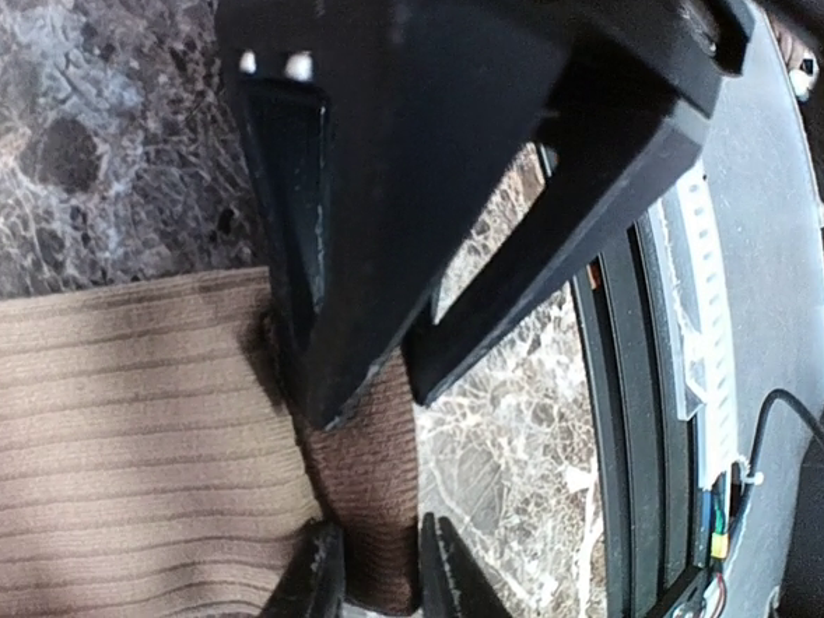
lateral and vertical end effector move to the ribbed fabric at (121,470)	left: 51 mm; up: 21 mm
